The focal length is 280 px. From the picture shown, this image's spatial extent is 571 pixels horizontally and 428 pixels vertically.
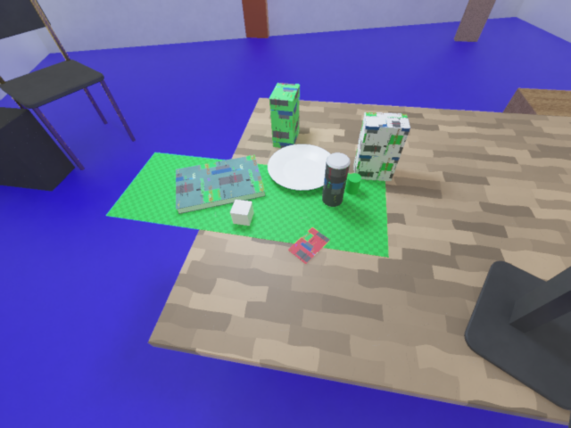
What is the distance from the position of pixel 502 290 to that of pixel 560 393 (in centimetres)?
17.0

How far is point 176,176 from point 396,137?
0.57 meters

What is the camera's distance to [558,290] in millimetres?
414

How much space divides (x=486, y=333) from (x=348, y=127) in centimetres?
67.5

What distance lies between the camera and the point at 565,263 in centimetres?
58.1

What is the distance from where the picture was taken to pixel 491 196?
706mm

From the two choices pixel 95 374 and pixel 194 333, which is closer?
pixel 194 333

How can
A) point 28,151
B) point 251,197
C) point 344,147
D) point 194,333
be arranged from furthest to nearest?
point 28,151 > point 344,147 > point 251,197 > point 194,333

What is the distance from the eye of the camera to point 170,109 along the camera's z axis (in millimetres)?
2252

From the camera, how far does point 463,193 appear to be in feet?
2.35

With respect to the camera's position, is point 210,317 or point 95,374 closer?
point 210,317

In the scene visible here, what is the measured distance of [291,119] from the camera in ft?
2.53

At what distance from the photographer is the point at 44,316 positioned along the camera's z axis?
1188mm

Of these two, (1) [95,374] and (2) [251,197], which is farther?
(1) [95,374]

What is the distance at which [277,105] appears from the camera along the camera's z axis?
74.9 centimetres

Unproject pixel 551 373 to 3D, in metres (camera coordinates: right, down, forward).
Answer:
(0.431, 0.258, 0.447)

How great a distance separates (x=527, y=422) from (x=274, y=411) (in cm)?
84.2

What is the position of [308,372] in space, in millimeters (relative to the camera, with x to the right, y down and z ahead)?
(38, 268, 467)

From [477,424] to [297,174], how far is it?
102.0cm

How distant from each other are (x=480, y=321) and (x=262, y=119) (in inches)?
32.44

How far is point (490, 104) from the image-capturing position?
85.03 inches

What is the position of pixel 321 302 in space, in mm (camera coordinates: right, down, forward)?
(71, 174, 542)

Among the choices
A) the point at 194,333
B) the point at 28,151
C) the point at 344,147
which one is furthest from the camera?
the point at 28,151
